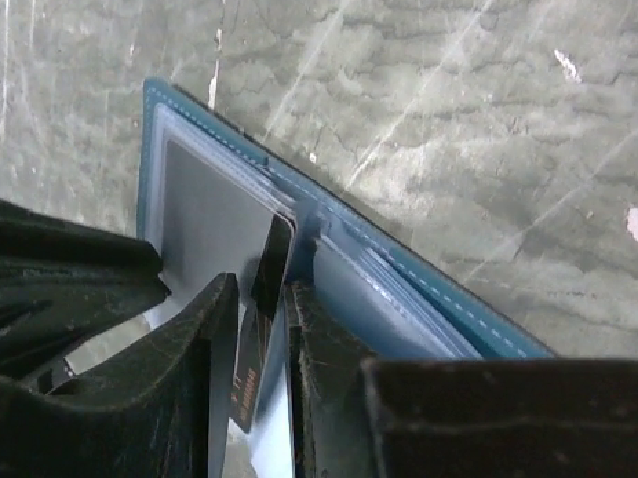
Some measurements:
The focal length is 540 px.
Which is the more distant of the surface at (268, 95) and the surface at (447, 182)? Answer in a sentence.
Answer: The surface at (268, 95) lies farther out.
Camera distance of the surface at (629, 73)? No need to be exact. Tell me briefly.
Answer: Approximately 9 cm.
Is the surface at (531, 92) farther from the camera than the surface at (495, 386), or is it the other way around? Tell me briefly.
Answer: Looks like the surface at (531, 92).
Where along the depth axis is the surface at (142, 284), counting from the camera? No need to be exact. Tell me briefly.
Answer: About 17 cm from the camera.
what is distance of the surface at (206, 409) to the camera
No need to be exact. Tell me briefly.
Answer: 12 cm.
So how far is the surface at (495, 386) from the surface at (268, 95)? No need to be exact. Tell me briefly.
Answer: roughly 12 cm
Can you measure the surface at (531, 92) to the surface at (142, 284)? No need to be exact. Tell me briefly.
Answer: roughly 13 cm
